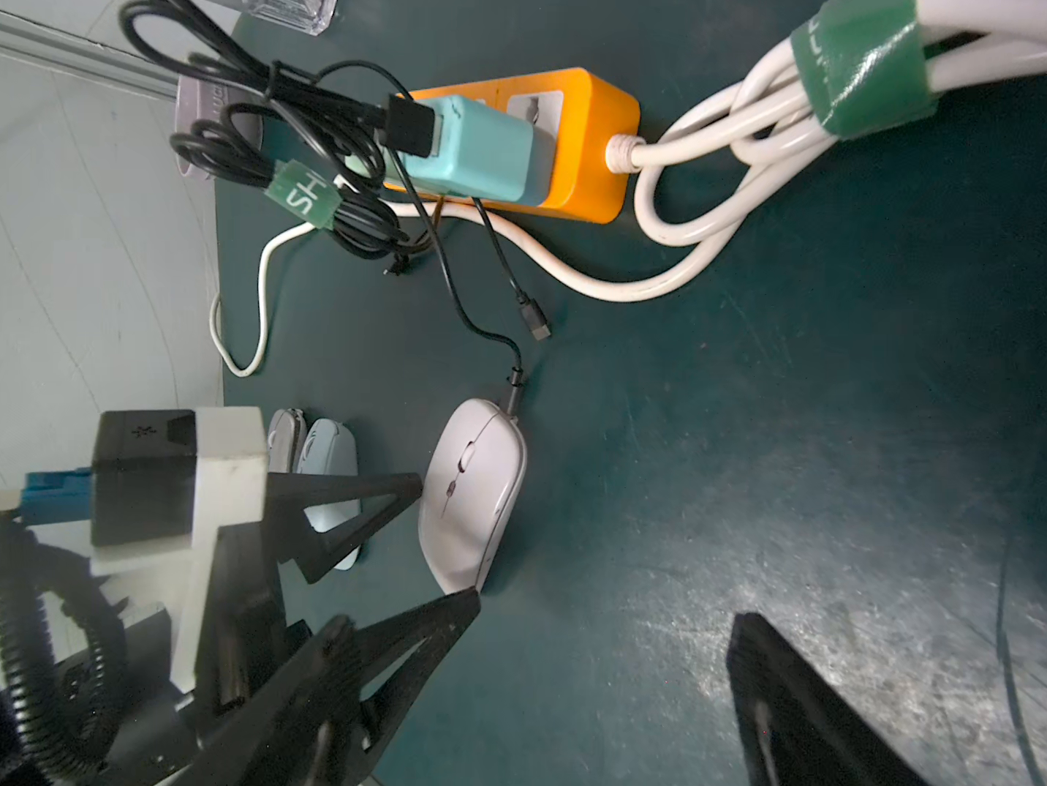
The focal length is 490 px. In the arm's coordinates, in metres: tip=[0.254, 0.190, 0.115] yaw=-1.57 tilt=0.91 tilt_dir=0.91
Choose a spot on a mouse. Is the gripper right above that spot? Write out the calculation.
Mouse: pixel (474, 476)
Where the gripper would land: (763, 531)
Error right in the picture: about -0.137 m
Error up in the picture: about 0.003 m
Picture right, in the arm's axes = (cos(yaw), sin(yaw)) = (cos(-1.57), sin(-1.57)) = (0.001, -1.000)
Picture up, in the arm's axes = (-sin(yaw), cos(yaw)) = (1.000, 0.001)
Move = error right * picture right + error up * picture up = -0.137 * (0.001, -1.000) + 0.003 * (1.000, 0.001) = (0.003, 0.137) m
Target = tip + move = (0.254, 0.190) + (0.003, 0.137) = (0.257, 0.327) m
Distance to move = sqrt(0.003^2 + 0.137^2) = 0.137 m
Lined up (within 0.02 m)? 0.137 >= 0.02, so no
